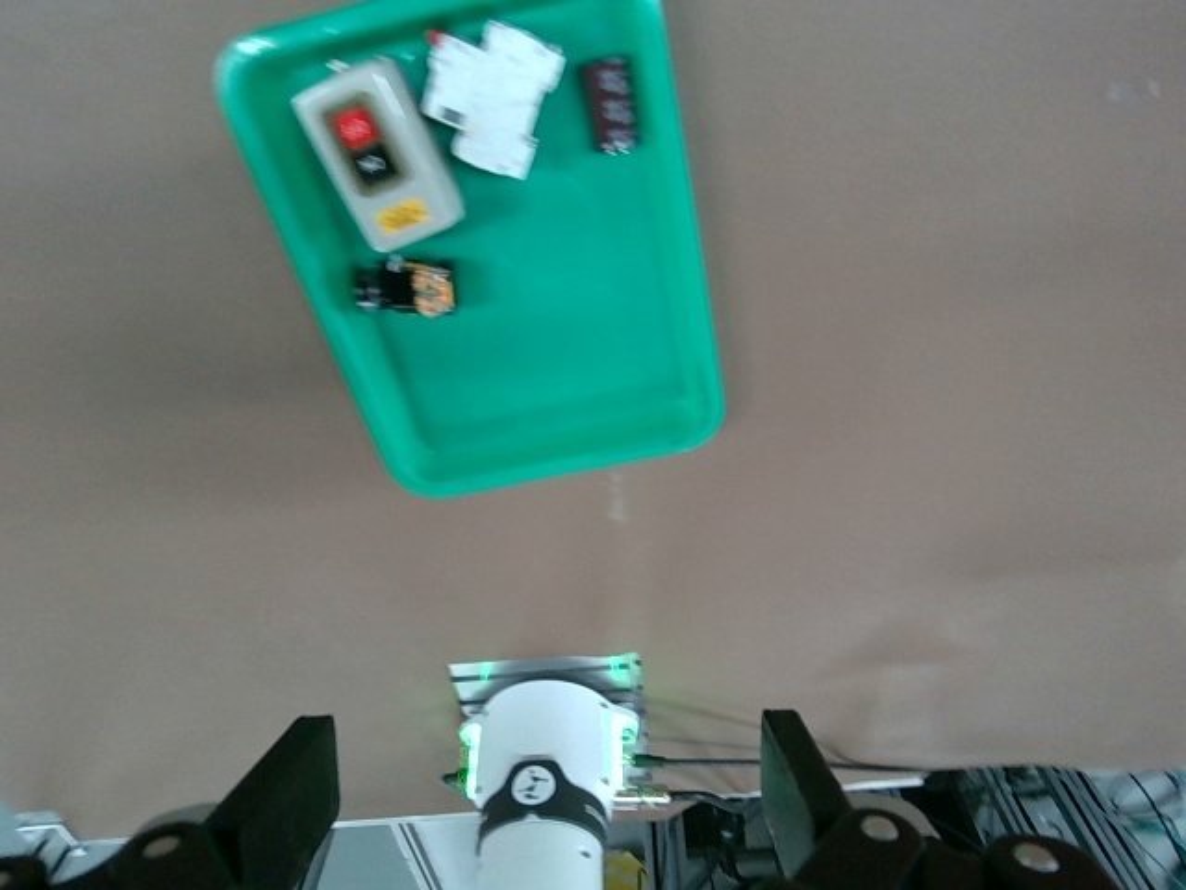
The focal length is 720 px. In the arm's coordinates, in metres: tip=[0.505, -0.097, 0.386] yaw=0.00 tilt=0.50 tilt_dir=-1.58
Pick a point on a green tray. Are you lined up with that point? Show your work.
Green tray: pixel (575, 356)
Going straight down, the gripper lands at: (581, 227)
Offset right in the image: about -0.007 m
Offset up in the image: about -0.097 m
Image right, in the arm's axes = (cos(yaw), sin(yaw)) = (cos(0.00), sin(0.00)) = (1.000, 0.000)
Image up, in the arm's axes = (-sin(yaw), cos(yaw)) = (0.000, 1.000)
Move = offset right * image right + offset up * image up = -0.007 * (1.000, 0.000) + (-0.097) * (0.000, 1.000) = (-0.007, -0.097) m
Goal = tip + move = (0.505, -0.097) + (-0.007, -0.097) = (0.498, -0.194) m
Distance to move = sqrt((-0.007)^2 + (-0.097)^2) = 0.097 m
Lined up (within 0.02 m)? 0.097 >= 0.02, so no
